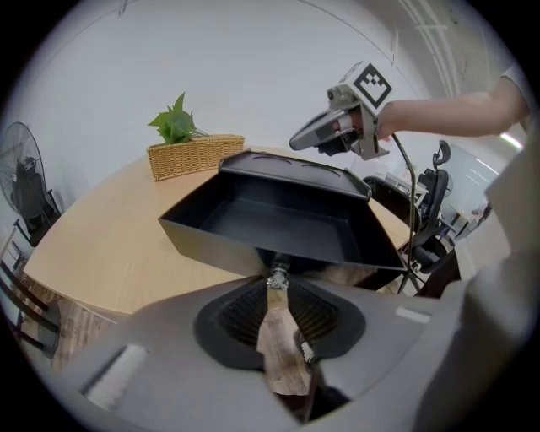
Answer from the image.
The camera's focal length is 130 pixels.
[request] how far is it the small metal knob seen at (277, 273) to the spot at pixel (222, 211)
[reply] That's roughly 14.4 cm.
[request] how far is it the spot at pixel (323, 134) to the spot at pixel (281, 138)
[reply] That's roughly 88.8 cm.
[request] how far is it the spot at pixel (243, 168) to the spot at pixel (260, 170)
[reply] That's roughly 2.7 cm.
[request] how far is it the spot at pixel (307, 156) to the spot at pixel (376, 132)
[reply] That's roughly 102.2 cm.
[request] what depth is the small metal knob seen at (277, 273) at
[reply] Its depth is about 10.6 cm.
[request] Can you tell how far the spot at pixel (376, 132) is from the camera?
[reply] About 14.2 cm from the camera.
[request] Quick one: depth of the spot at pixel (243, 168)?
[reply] The camera is 19.1 cm from the spot at pixel (243, 168).
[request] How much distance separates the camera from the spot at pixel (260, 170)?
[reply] About 19.4 cm from the camera.
